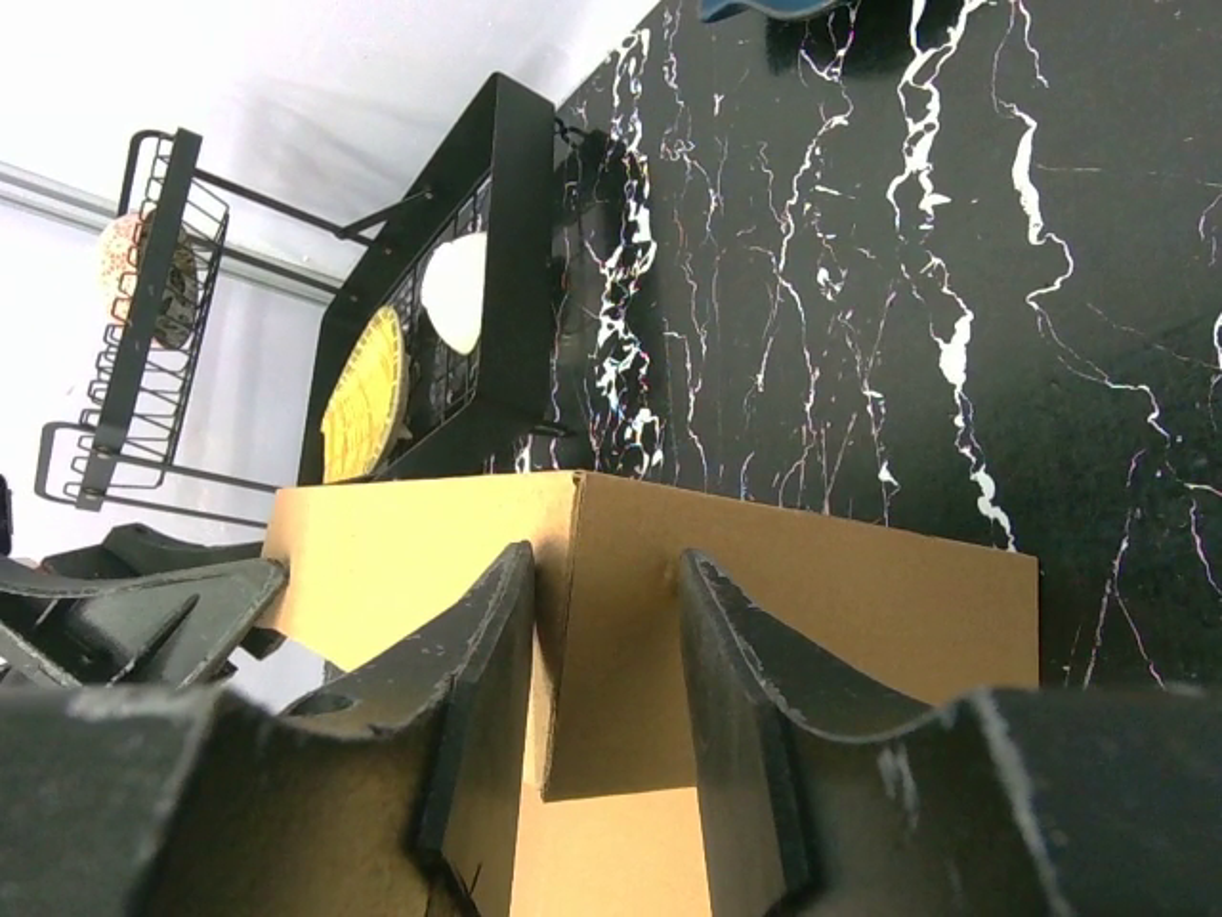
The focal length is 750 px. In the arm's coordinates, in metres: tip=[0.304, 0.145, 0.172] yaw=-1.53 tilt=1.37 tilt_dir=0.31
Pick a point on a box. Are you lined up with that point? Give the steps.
Box: at (936, 616)
Where the gripper would land if lowered vertically: (610, 564)
Gap right in the picture ≈ 0.010 m
Gap up in the picture ≈ -0.002 m
Picture right, in the arm's axes = (cos(yaw), sin(yaw)) = (cos(-1.53), sin(-1.53)) = (0.041, -0.999)
Picture up, in the arm's axes = (-sin(yaw), cos(yaw)) = (0.999, 0.041)
Move = gap right × picture right + gap up × picture up = 0.010 × (0.041, -0.999) + (-0.002) × (0.999, 0.041) = (-0.002, -0.010) m
New position = tip + move = (0.304, 0.145) + (-0.002, -0.010) = (0.302, 0.135) m
Length of the move = √((-0.002)² + (-0.010)²) = 0.010 m
Lined up (within 0.02 m)? 0.010 < 0.02, so yes
